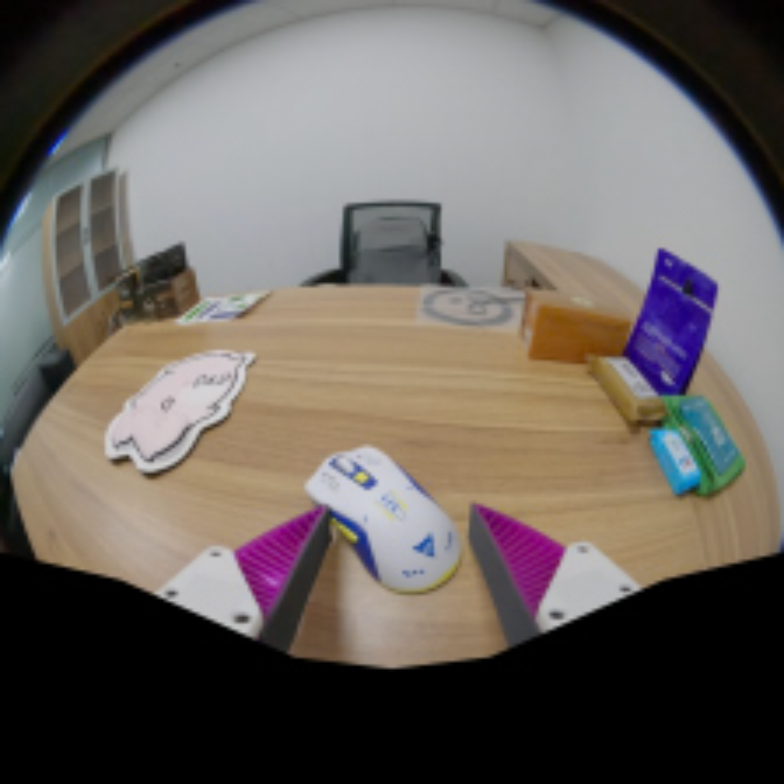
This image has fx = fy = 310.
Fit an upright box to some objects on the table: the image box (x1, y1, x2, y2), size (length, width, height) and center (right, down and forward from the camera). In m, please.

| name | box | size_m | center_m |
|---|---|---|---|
| white computer mouse | [304, 448, 462, 592] | [0.111, 0.057, 0.035] | [-0.006, 0.082, 0.186] |

